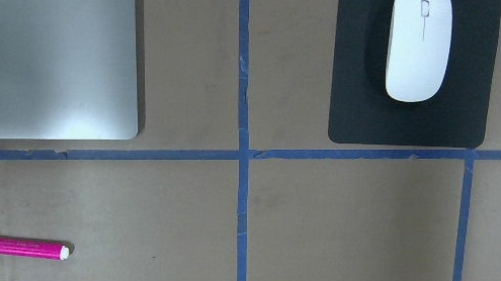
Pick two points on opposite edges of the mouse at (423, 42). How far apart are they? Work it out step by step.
True span ≈ 6.0 cm
Edge pixels: (389, 39), (450, 45)
Span in pixels = √((450 − 389)² + (45 − 39)²) = 61 px
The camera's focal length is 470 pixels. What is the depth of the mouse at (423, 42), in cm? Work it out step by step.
Distance from the camera = focal length × true span ÷ span in pixels = 470 × 6.0 ÷ 61 = 46.2 cm
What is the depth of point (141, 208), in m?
0.493
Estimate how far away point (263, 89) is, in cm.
47.5
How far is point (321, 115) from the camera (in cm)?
48.2
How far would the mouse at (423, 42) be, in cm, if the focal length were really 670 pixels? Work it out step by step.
Distance from the camera = focal length × true span ÷ span in pixels = 670 × 6.0 ÷ 61 = 65.9 cm
